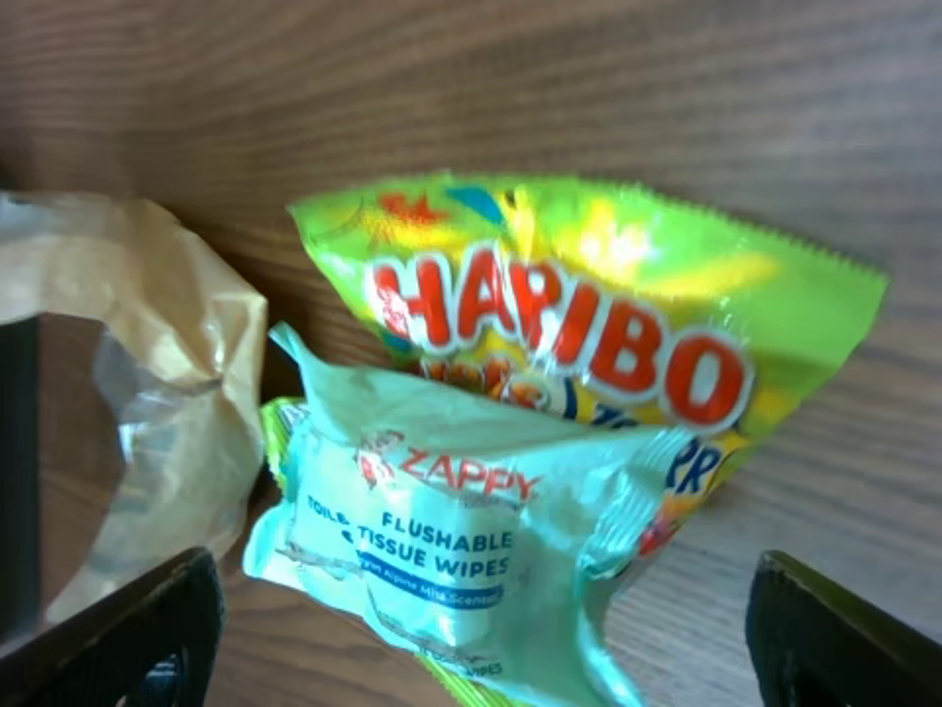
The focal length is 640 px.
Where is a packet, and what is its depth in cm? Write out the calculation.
Pixel: (458, 521)
Endpoints: (419, 655), (487, 398)
Span in pixels = √((487 − 419)² + (655 − 398)²) = 266 px
True span ≈ 6.1 cm
Depth = focal length × true span ÷ span in pixels = 640 × 6.1 ÷ 266 = 14.7 cm
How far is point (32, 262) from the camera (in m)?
0.203
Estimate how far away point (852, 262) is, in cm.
15.6
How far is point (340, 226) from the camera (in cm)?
15.9
